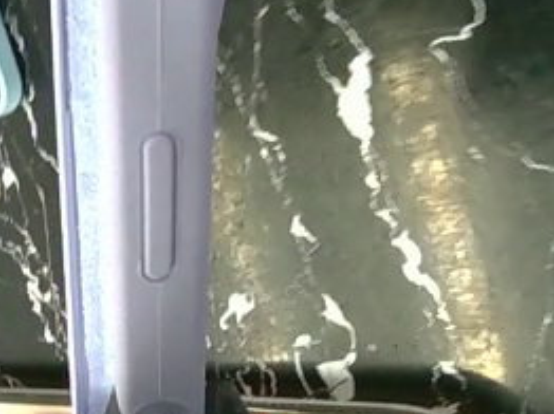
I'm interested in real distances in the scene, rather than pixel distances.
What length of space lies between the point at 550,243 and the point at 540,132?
3.5cm

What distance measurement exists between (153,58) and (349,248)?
0.225 meters

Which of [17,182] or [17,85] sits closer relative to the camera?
[17,85]

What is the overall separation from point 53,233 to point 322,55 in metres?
0.158

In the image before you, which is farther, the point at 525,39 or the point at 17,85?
the point at 17,85

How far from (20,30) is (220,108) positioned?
97mm

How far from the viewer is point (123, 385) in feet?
0.319

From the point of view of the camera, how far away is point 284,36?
28.0 cm

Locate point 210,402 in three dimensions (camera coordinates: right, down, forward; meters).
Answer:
(-0.010, 0.029, 0.121)

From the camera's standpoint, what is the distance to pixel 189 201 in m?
0.085

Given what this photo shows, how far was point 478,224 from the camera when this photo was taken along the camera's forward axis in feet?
0.888

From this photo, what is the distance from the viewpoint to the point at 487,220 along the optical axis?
26.9 centimetres

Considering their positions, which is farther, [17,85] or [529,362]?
[17,85]

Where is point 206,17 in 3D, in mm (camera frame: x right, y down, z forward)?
(-7, -17, 76)

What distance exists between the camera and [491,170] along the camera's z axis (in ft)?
0.862

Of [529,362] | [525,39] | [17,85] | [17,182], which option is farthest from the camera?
[17,182]

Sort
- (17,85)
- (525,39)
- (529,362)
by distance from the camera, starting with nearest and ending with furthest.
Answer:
(525,39) < (529,362) < (17,85)

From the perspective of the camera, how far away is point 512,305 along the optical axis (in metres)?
0.274

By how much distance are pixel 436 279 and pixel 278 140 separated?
72mm

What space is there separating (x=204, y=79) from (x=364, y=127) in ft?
0.665

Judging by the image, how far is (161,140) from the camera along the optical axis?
0.080 m

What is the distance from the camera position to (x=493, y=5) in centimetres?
24.6

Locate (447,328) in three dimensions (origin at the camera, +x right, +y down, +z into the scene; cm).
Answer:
(5.8, 4.2, 28.9)
